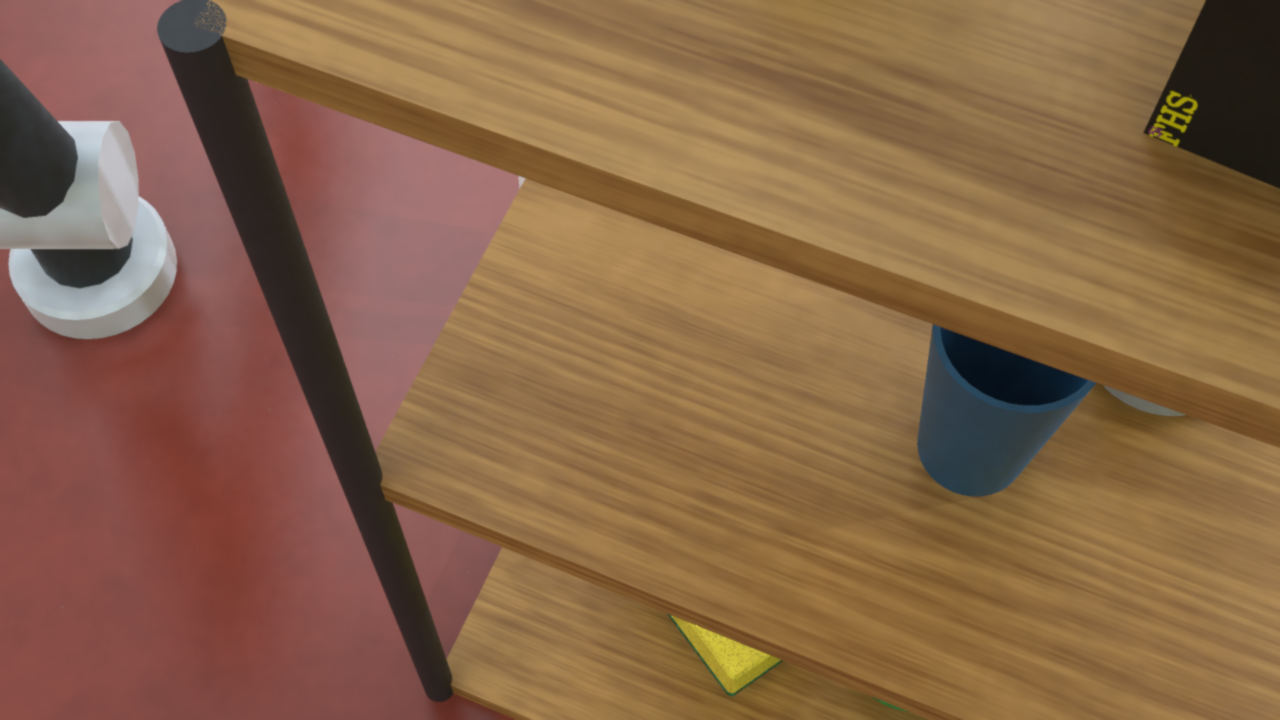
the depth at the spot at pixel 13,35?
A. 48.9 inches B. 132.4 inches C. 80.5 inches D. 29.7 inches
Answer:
A. 48.9 inches
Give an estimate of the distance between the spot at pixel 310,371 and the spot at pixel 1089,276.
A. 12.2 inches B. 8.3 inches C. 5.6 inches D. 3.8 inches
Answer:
A. 12.2 inches
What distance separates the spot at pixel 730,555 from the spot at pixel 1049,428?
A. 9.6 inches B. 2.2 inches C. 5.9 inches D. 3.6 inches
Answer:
C. 5.9 inches
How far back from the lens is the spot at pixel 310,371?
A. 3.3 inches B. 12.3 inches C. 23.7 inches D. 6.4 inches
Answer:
C. 23.7 inches
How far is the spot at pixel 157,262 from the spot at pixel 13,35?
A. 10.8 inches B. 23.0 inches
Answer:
A. 10.8 inches
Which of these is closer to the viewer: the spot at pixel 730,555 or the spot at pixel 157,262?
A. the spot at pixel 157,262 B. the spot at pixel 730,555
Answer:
B. the spot at pixel 730,555
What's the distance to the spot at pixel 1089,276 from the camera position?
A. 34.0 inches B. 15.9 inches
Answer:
B. 15.9 inches
